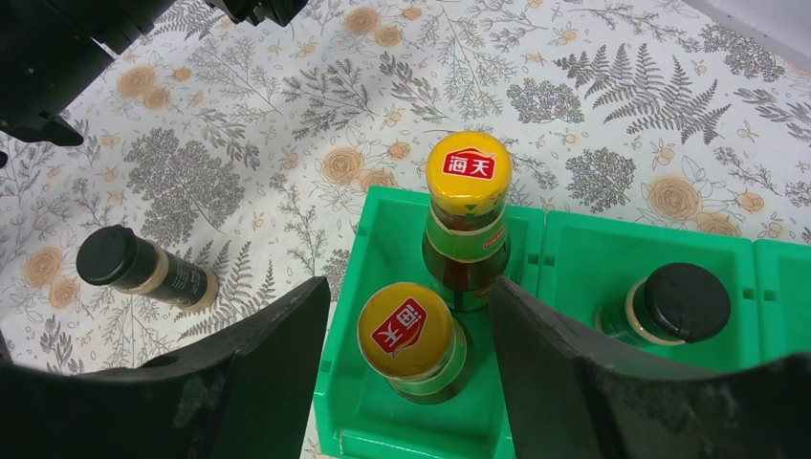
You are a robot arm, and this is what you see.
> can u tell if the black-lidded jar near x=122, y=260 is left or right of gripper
The answer is left.
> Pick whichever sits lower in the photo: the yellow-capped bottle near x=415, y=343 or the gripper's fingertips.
In the photo, the yellow-capped bottle near x=415, y=343 appears lower than the gripper's fingertips.
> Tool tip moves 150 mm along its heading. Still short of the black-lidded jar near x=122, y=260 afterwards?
No.
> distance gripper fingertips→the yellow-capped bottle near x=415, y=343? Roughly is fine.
Roughly 23 mm.
